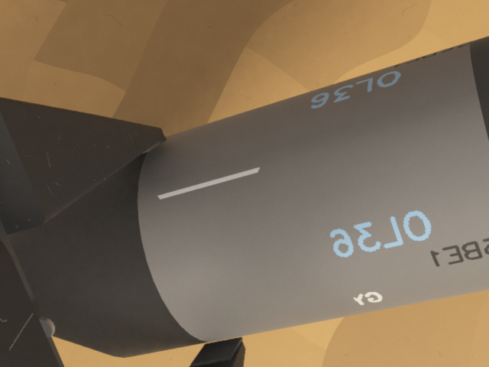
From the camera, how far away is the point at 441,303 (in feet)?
1.18

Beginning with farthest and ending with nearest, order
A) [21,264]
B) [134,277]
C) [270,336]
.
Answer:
1. [270,336]
2. [21,264]
3. [134,277]

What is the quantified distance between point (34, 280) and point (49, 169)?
0.321 ft

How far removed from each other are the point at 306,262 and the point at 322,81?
6.25 inches

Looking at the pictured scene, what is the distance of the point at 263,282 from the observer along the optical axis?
23.5cm

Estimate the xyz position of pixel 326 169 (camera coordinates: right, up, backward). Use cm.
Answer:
(2.4, 0.4, -22.2)

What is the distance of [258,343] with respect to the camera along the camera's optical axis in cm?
35.7

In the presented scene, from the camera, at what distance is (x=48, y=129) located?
0.19m

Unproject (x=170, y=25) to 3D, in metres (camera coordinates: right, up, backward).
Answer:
(-0.036, 0.076, -0.370)

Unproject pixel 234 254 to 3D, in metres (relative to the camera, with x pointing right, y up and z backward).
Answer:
(-0.003, -0.022, -0.234)

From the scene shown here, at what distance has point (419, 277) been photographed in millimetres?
223

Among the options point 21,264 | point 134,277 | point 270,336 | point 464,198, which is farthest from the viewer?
point 270,336

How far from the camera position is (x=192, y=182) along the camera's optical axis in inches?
9.50

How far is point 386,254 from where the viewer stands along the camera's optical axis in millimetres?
220

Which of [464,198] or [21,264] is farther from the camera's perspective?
[21,264]

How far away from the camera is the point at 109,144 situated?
0.22 m

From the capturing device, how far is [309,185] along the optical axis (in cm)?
22.3

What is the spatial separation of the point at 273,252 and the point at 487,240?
61 millimetres

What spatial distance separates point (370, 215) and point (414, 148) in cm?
2.3

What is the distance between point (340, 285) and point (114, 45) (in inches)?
7.60

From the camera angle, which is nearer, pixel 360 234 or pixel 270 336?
pixel 360 234

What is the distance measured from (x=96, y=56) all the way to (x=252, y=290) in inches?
7.00
